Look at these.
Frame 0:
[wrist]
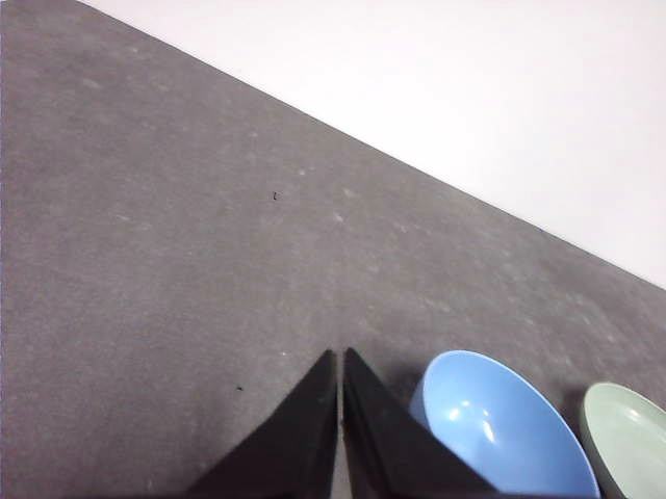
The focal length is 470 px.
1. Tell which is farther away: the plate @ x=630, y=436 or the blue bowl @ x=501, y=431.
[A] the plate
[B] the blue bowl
A
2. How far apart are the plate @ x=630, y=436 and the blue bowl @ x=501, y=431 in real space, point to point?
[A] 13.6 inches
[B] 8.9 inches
B
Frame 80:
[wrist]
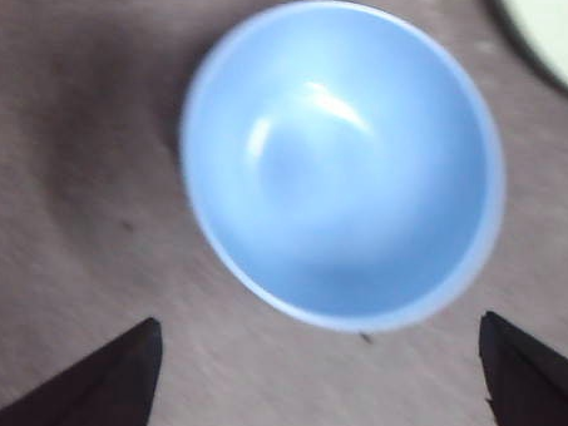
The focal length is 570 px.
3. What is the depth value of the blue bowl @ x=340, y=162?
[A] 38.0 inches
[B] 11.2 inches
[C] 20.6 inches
B
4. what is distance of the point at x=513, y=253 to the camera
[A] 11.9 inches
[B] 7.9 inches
A
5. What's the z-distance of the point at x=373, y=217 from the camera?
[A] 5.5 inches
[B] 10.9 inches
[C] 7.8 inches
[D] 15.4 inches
B
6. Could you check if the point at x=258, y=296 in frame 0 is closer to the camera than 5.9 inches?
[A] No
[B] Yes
A
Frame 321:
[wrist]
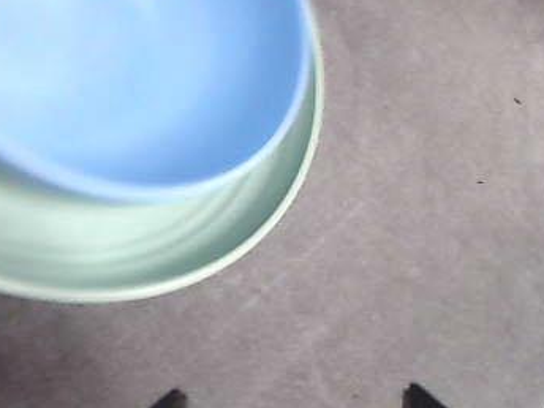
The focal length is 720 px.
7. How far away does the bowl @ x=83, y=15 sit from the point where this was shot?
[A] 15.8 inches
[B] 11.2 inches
B
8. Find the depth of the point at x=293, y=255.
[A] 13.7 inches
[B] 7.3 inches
A
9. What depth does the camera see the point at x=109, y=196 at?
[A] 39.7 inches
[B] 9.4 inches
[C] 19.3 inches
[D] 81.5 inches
B
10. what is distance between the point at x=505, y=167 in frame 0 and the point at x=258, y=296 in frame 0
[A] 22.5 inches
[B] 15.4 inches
A
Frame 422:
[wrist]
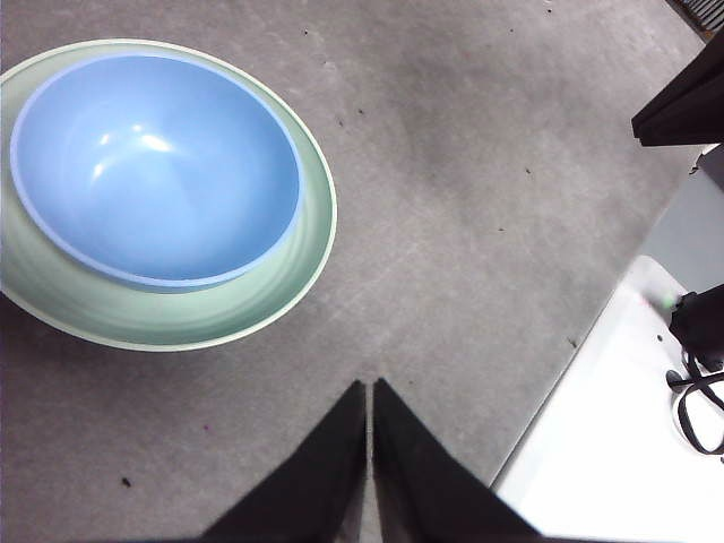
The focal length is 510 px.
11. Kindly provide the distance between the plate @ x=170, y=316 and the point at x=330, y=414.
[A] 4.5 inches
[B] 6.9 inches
B
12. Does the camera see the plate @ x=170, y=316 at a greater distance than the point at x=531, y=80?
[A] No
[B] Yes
A
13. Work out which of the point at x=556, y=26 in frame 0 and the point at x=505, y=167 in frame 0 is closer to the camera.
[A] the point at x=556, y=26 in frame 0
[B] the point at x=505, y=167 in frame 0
A
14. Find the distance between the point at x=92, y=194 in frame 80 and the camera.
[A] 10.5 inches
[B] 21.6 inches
A
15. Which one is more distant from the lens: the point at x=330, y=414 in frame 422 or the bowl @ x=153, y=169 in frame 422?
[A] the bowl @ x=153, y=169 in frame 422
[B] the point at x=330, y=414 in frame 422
A
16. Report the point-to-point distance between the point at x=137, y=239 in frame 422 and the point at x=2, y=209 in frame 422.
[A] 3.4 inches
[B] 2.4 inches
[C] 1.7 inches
B
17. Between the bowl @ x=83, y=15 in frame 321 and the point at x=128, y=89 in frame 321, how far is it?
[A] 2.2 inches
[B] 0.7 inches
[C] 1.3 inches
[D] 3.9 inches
C
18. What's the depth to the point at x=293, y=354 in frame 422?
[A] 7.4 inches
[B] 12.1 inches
B
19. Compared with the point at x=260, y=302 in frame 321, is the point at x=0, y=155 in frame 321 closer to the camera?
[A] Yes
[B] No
A
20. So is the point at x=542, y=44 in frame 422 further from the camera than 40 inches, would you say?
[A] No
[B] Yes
A
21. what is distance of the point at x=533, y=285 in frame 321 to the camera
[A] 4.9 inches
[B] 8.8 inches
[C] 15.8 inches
C
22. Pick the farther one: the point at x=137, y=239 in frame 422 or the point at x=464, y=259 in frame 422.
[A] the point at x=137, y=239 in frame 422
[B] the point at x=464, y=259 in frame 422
B
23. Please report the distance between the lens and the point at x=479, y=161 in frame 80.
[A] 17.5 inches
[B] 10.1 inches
B
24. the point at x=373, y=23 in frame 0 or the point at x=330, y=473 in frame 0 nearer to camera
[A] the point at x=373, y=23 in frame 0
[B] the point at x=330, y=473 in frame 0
B
